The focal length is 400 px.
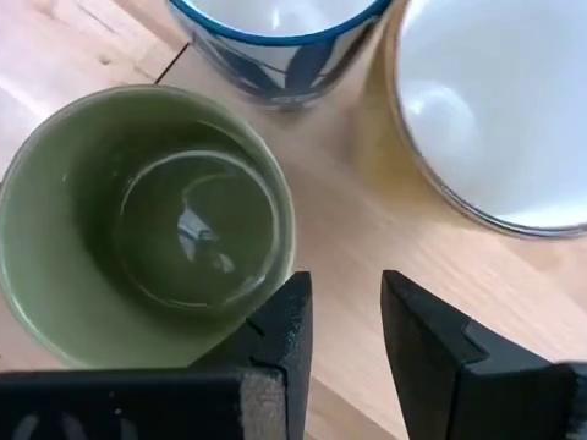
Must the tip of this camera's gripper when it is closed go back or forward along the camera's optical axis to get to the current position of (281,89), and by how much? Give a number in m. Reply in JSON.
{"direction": "forward", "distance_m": 0.043}

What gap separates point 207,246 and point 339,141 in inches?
3.64

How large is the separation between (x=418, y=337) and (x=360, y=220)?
0.482 ft

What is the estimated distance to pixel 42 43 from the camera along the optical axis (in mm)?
260

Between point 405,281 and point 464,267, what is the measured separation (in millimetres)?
144

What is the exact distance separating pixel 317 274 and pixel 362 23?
5.48 inches

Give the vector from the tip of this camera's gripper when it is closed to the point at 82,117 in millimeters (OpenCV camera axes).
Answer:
(-89, -55, 33)

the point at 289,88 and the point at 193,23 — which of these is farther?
the point at 289,88

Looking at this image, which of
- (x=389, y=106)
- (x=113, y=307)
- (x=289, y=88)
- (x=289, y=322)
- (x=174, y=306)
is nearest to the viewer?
(x=289, y=322)

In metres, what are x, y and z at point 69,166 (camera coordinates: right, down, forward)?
(-0.087, -0.021, 0.157)

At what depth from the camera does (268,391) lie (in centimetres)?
4.7

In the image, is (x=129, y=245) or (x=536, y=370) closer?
(x=536, y=370)

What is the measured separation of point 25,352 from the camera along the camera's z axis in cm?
25.8

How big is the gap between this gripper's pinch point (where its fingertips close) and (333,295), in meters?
0.114

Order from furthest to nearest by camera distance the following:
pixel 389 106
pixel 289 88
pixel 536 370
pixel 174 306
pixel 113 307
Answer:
pixel 174 306 > pixel 113 307 > pixel 289 88 > pixel 389 106 > pixel 536 370

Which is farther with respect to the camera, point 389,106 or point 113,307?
point 113,307

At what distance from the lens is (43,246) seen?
0.149m

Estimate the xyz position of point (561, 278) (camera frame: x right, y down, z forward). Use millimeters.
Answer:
(158, 34, 224)

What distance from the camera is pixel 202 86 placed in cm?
21.7

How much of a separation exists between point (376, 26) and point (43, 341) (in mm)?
142

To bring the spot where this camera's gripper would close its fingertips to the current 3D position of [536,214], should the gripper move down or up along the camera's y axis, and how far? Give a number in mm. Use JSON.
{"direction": "up", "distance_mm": 21}

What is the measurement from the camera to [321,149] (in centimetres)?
21.9

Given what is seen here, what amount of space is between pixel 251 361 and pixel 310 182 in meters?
0.165

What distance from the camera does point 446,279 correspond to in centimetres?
22.2

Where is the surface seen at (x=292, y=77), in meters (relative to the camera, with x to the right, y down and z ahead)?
(0.000, -0.049, 0.136)

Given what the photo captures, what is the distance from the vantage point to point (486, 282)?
0.222 meters

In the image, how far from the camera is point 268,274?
212mm
